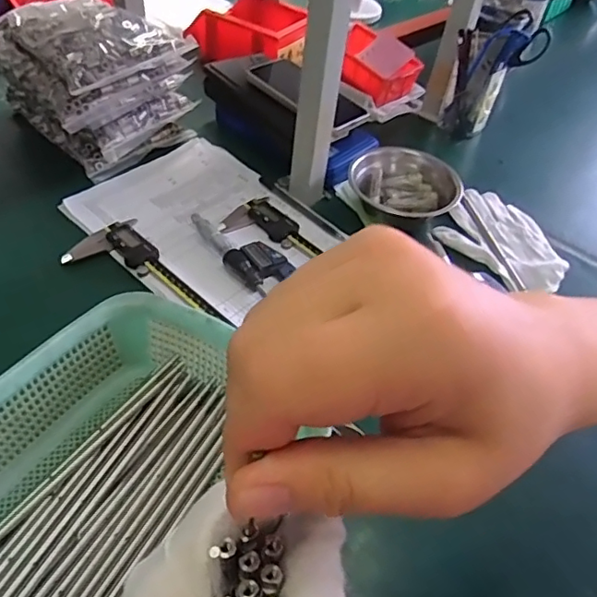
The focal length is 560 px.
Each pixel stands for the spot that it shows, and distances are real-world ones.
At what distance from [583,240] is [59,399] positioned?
0.590 meters

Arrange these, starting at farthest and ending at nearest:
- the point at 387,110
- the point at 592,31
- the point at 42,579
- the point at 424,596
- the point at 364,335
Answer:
the point at 592,31 > the point at 387,110 > the point at 424,596 > the point at 42,579 > the point at 364,335

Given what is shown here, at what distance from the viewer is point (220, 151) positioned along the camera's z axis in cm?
70.9

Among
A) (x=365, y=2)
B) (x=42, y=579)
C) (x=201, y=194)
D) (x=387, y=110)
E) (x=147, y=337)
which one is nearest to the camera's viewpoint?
(x=42, y=579)

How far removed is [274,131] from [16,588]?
0.531 metres

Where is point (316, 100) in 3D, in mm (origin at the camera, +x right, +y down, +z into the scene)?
(17, -200, 568)

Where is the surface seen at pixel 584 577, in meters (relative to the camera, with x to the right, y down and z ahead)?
(0.208, 0.203, 0.417)

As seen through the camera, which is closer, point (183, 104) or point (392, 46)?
point (183, 104)

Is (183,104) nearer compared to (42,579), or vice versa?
(42,579)

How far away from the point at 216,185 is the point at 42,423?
0.344m

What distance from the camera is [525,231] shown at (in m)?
0.657

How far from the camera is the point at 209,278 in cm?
57.1

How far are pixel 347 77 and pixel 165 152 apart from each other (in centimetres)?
29.1

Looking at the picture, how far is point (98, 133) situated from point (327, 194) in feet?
0.903

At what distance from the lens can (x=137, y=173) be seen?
671 mm

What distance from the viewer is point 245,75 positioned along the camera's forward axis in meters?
0.688

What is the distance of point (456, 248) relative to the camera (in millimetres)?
626

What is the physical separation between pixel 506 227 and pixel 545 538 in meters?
0.350

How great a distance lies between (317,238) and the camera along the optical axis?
0.618 meters

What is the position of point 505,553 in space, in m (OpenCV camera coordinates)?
(0.157, 0.194, 0.433)

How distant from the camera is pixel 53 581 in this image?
1.180 ft

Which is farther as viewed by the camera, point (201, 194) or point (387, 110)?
point (387, 110)

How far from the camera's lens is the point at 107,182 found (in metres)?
0.654
